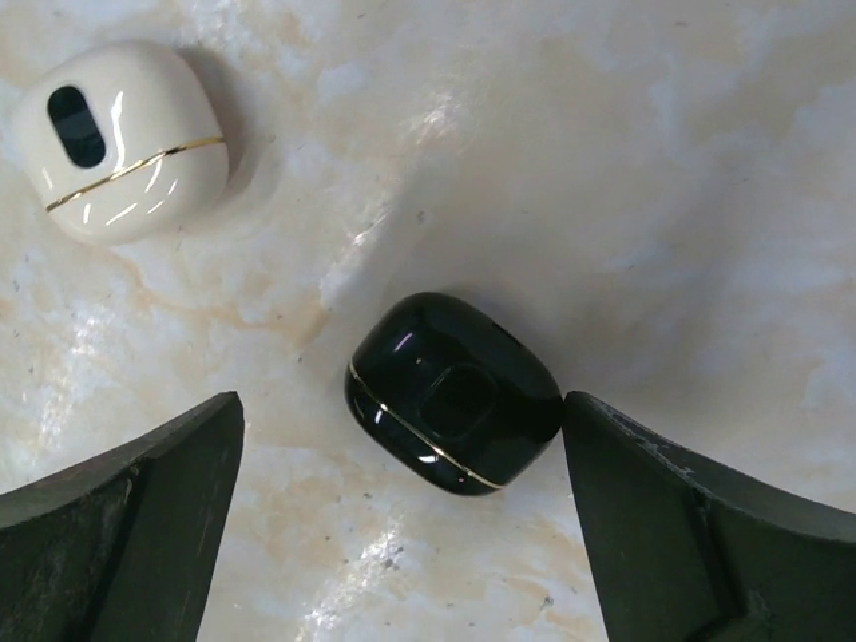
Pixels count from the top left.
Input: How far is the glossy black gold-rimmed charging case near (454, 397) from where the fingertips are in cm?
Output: about 1.8 cm
